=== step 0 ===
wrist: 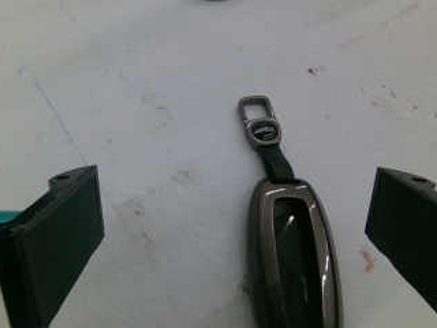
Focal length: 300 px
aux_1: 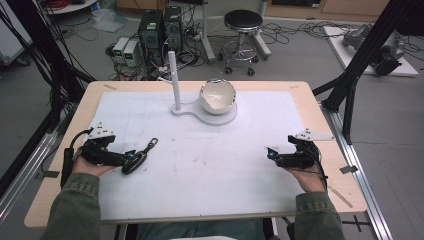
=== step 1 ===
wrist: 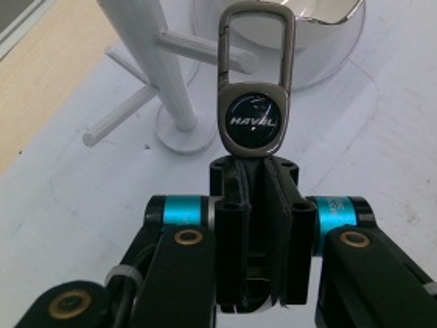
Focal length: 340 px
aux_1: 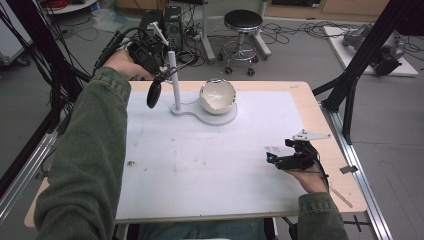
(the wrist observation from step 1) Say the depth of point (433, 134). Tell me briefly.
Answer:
12.8 inches or so.
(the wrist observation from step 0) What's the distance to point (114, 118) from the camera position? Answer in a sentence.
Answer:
That's 7.8 inches.
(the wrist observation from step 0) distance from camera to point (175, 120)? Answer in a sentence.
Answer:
I'd estimate 7.8 inches.
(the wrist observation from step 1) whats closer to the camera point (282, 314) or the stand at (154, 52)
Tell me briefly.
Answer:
The stand at (154, 52), I think.
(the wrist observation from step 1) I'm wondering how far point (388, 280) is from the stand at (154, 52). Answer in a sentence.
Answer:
It's about 5.3 inches.
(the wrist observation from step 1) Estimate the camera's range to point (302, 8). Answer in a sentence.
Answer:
It's roughly 12.9 inches from the lens.
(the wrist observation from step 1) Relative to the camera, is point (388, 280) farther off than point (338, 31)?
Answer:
No.
